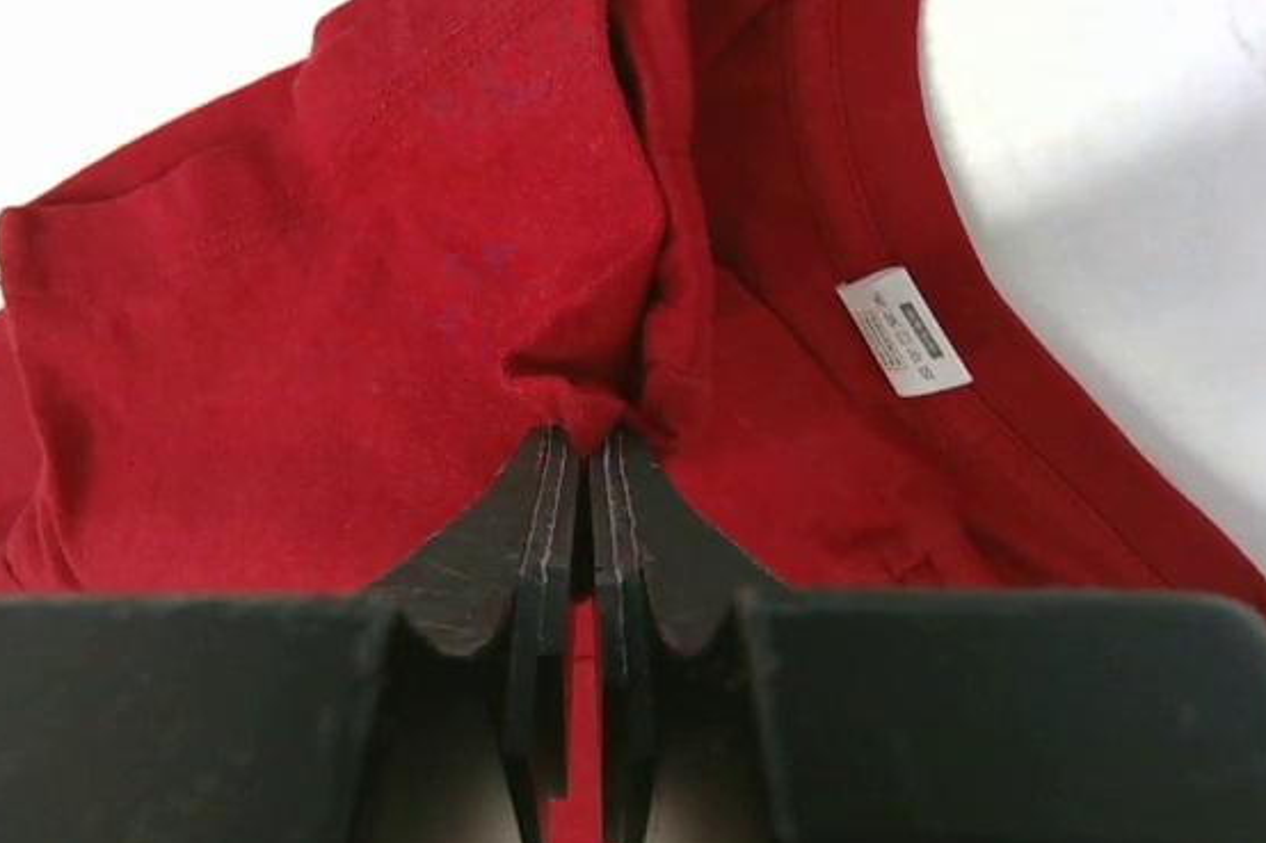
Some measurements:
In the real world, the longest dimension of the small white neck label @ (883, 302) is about 26 mm.
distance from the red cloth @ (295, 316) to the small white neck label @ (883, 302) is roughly 133 mm
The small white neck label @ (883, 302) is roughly 14 mm across.
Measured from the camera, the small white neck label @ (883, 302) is 173 mm away.
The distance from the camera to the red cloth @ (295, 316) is 214 mm.
